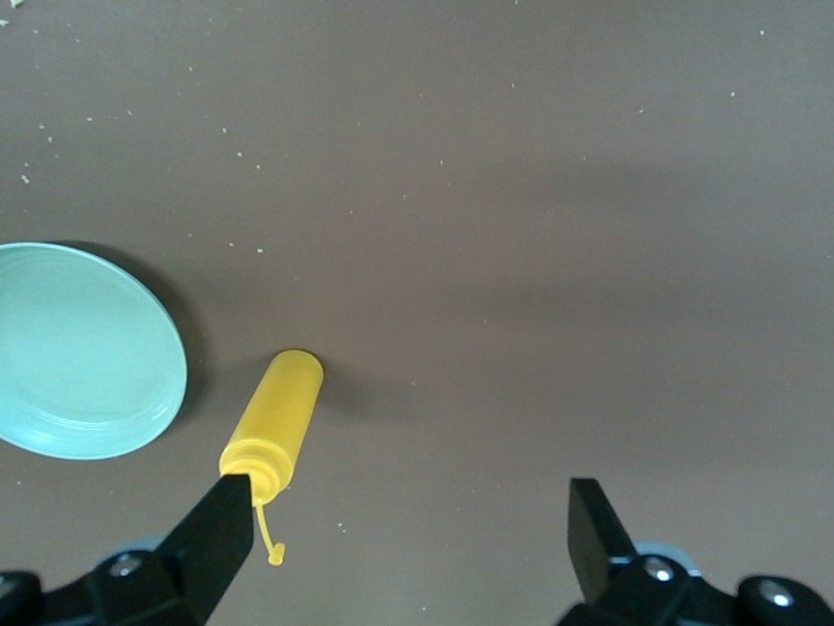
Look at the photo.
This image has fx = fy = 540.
**gripper pushed 40cm where it points... still short of the yellow squeeze bottle at [274, 425]? Reply YES or NO.**
NO.

**Moving forward 20cm along where it's aimed, does the hand stay short of the pale green plate at [77, 355]? Reply YES or NO.**
YES.

**In image terms, is the pale green plate at [77, 355] left of the end effector? Reply YES or NO.**
YES.

